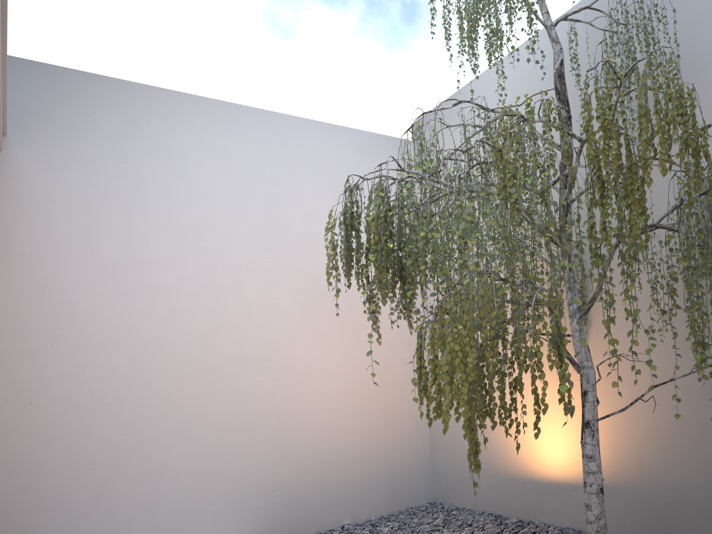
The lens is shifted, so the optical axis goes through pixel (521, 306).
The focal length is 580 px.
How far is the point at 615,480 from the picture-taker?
11.6ft

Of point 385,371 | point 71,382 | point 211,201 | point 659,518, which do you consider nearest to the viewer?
point 659,518

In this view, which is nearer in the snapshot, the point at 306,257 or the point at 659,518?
the point at 659,518

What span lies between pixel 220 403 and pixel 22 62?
2.42 meters

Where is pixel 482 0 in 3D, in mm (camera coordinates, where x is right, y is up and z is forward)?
(-204, 1432, 2735)

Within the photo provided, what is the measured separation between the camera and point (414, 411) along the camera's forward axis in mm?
5002

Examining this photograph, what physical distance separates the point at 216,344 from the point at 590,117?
3174 millimetres

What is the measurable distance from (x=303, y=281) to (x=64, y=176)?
1589 millimetres

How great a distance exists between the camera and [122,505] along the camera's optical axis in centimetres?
359

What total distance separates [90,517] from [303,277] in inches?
78.8

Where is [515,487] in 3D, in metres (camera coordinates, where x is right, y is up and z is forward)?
(-0.01, -1.31, 4.22)

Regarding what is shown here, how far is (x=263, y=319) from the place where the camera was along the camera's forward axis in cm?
429

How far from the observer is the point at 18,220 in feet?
11.3

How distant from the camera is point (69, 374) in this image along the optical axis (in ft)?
11.5

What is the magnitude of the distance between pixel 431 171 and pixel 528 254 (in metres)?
0.69

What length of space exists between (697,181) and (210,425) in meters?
3.51

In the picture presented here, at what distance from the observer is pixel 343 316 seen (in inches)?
185

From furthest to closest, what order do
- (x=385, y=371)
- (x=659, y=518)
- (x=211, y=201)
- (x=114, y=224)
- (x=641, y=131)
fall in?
(x=385, y=371) → (x=211, y=201) → (x=114, y=224) → (x=659, y=518) → (x=641, y=131)

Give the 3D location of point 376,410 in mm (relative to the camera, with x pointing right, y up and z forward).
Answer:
(-1161, -850, 4776)

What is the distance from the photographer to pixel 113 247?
12.3 ft

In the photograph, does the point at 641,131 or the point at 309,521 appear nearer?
the point at 641,131

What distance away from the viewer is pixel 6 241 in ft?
11.2
